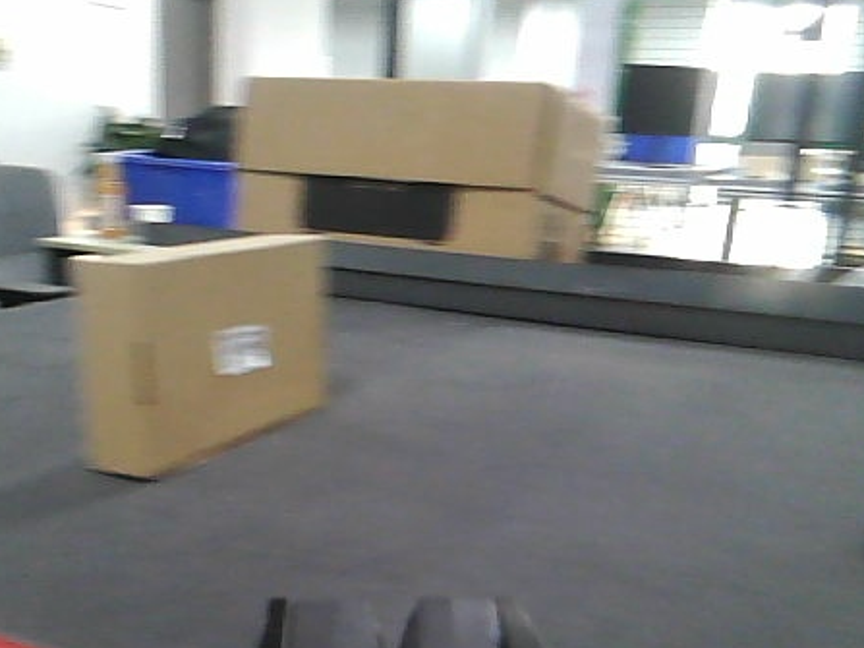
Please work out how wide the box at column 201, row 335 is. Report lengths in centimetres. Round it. 15
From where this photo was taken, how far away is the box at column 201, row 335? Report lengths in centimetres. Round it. 65
